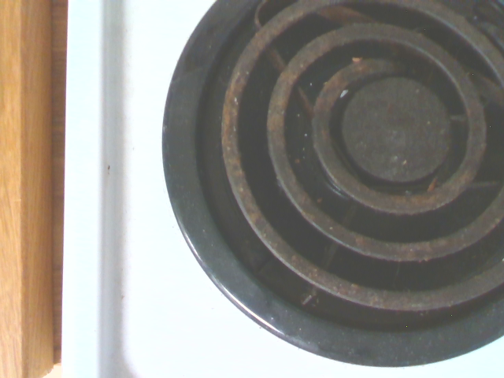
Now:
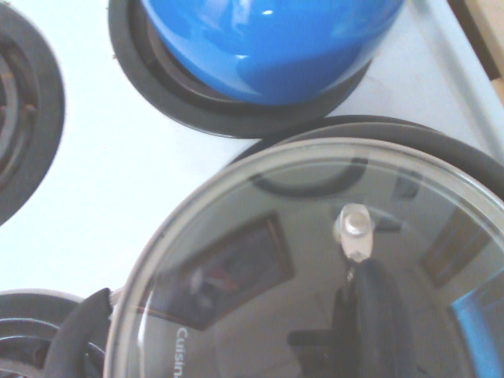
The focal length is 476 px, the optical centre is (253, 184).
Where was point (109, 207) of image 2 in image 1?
out of view
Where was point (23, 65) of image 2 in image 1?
out of view
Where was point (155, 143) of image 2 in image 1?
out of view
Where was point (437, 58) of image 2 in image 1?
out of view
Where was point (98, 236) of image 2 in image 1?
out of view
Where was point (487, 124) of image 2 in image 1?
out of view
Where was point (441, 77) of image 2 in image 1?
out of view
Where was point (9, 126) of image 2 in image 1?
out of view
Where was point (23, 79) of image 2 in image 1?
out of view
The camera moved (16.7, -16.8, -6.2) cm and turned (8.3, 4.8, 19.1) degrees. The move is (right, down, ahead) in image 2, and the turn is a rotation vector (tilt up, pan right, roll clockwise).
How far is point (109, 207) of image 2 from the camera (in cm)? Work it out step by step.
Match in image 1: out of view, so can't triangulate
Estimated depth ≈ 34.3 cm
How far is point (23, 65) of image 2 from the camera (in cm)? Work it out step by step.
Match in image 1: out of view, so can't triangulate
Estimated depth ≈ 35.8 cm
